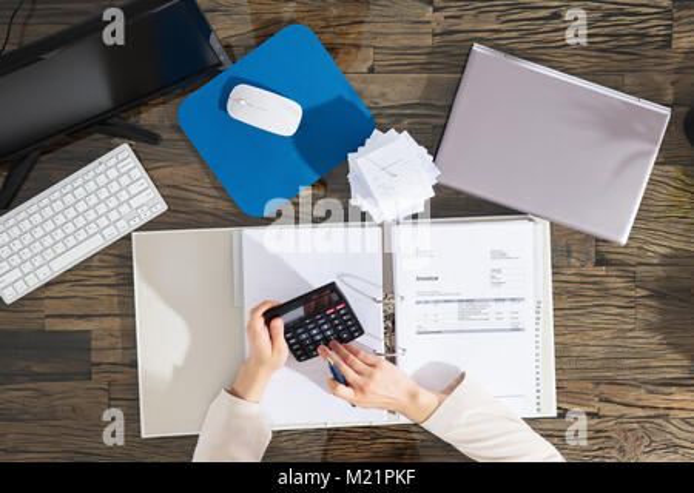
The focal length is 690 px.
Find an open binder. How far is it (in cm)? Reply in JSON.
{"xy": [364, 271], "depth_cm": 101.8}
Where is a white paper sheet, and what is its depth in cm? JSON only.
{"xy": [298, 276], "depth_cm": 101.9}
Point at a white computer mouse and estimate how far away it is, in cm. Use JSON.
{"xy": [264, 110], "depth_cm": 97.4}
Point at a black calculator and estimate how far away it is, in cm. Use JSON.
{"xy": [316, 321], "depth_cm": 97.6}
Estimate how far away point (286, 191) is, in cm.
102.1
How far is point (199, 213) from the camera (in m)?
1.041
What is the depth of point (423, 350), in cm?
102.8
